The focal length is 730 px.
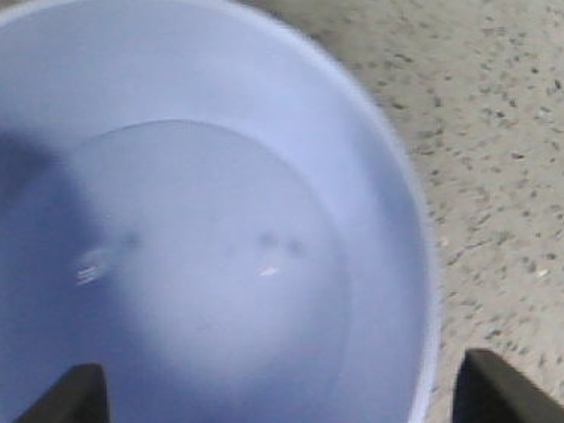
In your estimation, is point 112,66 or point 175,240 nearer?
point 112,66

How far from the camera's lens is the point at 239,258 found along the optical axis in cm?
22.6

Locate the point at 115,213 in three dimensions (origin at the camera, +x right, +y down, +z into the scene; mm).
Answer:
(-52, 0, 232)

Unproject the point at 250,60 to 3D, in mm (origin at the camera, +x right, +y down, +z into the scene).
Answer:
(-8, -39, 193)

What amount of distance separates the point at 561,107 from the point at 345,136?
91mm

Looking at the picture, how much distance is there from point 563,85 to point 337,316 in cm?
10.5

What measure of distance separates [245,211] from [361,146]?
2.39 inches

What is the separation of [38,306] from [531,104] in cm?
16.8

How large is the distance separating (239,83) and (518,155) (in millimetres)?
93

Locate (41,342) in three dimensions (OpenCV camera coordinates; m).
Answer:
(-0.074, 0.040, 0.227)

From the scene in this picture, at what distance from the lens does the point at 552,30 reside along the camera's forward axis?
241 millimetres

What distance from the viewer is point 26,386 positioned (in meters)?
0.221

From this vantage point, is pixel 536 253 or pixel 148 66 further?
pixel 536 253

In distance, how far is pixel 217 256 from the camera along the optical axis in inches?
8.93

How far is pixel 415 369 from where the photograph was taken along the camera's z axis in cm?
15.6

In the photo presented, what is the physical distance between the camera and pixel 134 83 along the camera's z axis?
0.216m

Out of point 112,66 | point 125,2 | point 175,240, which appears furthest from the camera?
point 175,240

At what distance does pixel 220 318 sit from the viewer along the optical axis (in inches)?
8.75

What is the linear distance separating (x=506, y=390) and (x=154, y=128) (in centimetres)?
16.2

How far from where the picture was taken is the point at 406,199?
0.164 metres

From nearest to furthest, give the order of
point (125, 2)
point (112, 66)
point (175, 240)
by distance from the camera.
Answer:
point (125, 2) < point (112, 66) < point (175, 240)

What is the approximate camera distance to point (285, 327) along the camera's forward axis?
219 mm

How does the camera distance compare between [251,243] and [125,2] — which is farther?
[251,243]
